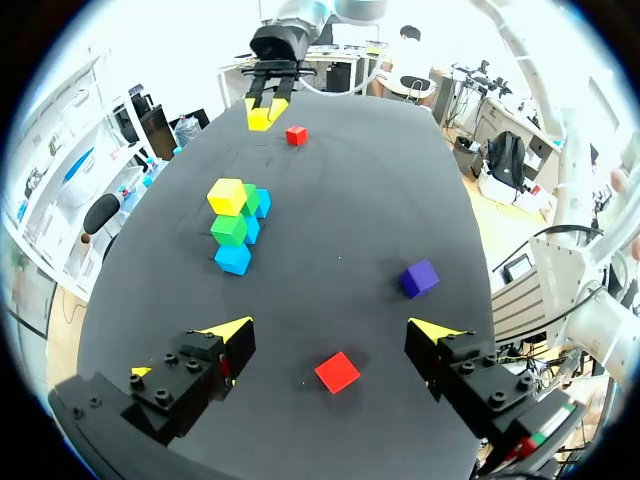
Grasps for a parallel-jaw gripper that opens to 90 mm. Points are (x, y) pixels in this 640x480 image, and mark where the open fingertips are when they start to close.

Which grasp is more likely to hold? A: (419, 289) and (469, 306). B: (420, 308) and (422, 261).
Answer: B

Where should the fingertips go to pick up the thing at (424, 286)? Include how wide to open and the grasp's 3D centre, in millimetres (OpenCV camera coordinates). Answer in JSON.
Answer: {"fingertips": [[392, 294], [436, 270]], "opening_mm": 71, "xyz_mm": [103, 45, 233]}

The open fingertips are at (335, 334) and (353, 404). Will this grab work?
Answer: Yes

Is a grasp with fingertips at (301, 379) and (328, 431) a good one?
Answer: No

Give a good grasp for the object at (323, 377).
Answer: [[314, 385], [357, 356]]

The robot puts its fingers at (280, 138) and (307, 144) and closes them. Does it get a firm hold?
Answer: Yes

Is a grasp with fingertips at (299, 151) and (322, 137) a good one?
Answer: No

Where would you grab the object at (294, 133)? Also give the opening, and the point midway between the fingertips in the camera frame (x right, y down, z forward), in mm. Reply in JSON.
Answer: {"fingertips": [[281, 140], [311, 137]], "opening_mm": 63, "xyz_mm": [-69, -221, 397]}

